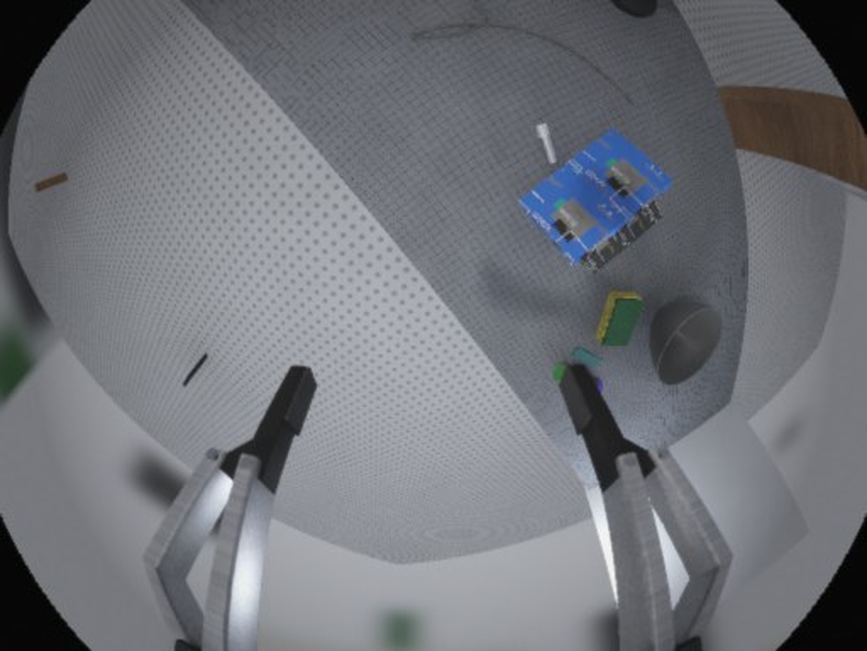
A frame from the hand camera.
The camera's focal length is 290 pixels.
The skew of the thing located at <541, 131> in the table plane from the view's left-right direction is 67°.
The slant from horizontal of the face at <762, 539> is 90°.
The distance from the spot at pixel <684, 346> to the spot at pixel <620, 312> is 21.0 cm.
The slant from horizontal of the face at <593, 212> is 47°.
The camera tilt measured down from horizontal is 57°.
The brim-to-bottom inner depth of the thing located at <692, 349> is 8.6 cm.
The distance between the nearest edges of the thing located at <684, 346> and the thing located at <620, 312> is 4.0 cm.
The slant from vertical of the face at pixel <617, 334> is 89°.
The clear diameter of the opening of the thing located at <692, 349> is 15.9 cm.
